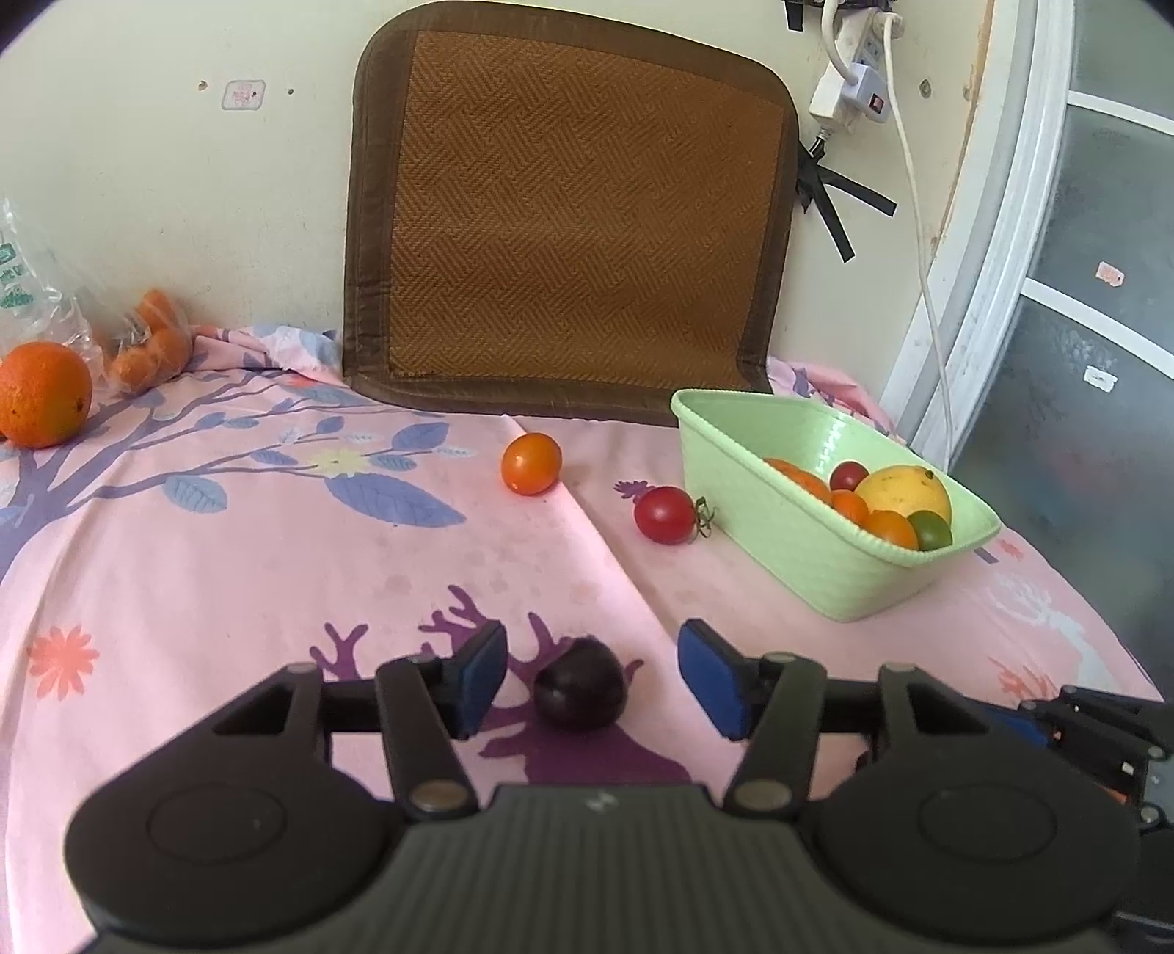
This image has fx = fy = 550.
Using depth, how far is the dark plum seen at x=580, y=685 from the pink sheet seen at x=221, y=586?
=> roughly 13.5 cm
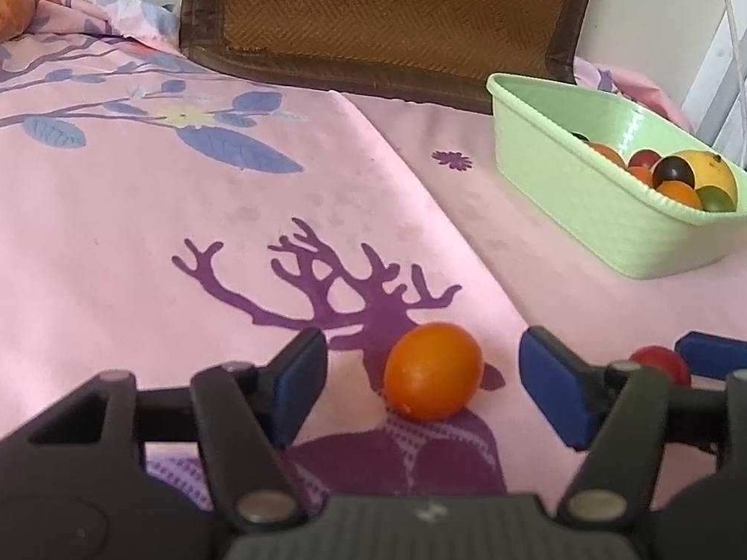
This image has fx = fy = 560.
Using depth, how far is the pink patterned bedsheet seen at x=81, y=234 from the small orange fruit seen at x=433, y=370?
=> roughly 13.9 cm
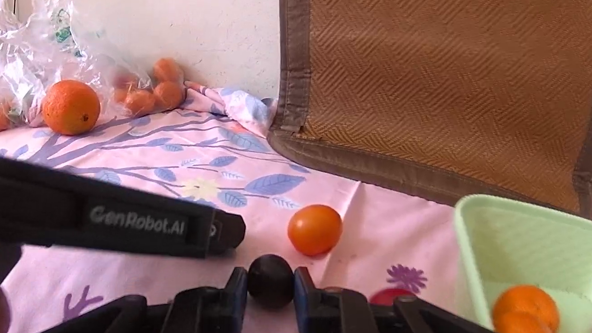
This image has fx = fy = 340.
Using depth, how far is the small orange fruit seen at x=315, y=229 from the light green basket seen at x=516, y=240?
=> roughly 12.8 cm
